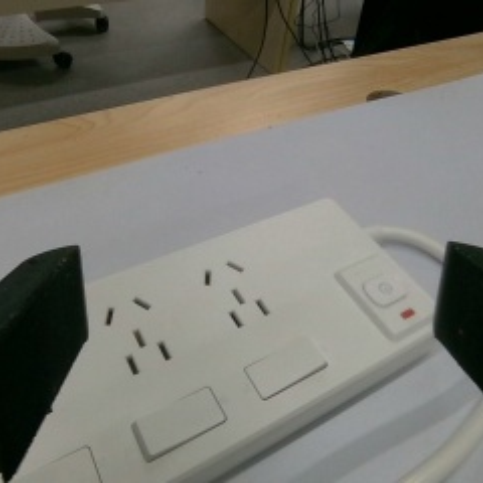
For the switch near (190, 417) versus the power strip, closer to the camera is the switch.
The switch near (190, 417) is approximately 1.3 cm in width.
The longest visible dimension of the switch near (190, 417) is 2.9 cm.
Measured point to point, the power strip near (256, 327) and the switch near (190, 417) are 4.5 cm apart.
